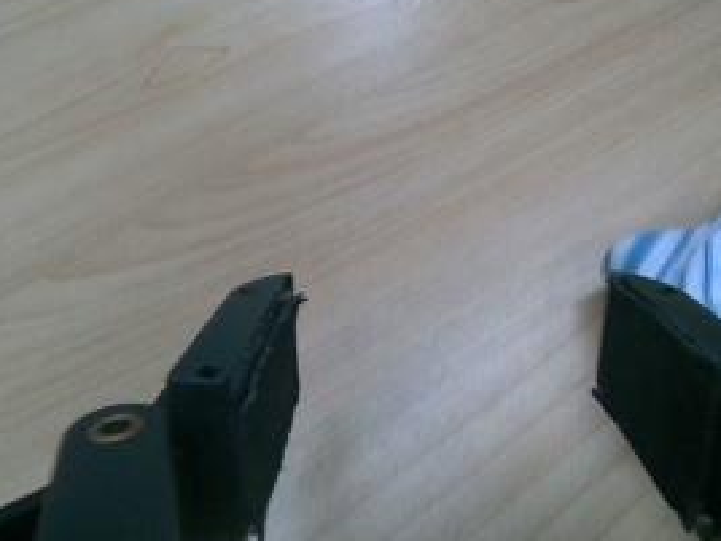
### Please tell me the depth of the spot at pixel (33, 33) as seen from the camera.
21.5 cm

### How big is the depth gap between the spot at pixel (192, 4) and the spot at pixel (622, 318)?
12.8 cm

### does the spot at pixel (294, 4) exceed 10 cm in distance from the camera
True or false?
true

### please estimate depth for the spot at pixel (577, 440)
14.3 cm

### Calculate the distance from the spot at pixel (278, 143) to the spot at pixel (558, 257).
9.4 cm

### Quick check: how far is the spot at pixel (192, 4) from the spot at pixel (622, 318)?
19.7 cm

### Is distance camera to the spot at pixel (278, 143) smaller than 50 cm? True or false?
true

